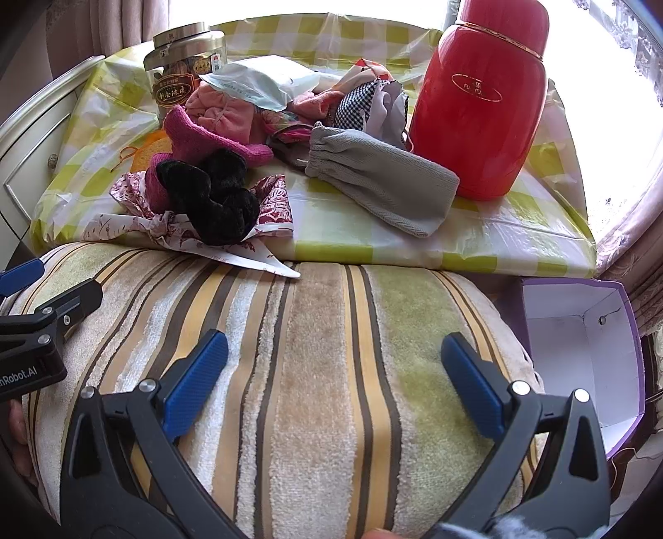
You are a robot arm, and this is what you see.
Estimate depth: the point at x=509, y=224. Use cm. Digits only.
21.8
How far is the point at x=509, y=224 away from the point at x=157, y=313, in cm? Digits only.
30.1
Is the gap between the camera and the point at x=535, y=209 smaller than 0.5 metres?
yep
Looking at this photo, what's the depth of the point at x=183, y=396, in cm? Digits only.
6.4
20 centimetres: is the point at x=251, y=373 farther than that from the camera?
nope
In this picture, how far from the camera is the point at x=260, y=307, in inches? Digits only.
4.7
